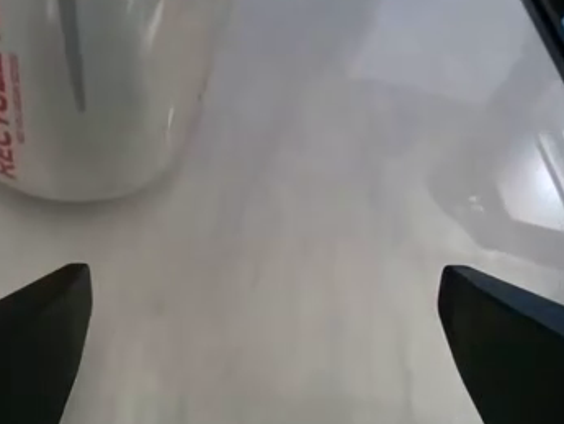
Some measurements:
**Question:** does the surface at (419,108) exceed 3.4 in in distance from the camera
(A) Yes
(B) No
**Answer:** A

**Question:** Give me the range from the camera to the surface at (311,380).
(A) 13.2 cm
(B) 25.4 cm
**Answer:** A

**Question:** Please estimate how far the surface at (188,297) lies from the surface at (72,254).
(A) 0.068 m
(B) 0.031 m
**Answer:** B

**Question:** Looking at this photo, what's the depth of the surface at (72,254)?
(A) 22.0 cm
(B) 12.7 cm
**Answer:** B

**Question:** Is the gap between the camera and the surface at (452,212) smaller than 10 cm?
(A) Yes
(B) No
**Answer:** B

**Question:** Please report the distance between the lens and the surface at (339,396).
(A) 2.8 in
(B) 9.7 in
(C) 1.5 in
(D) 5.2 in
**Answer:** D

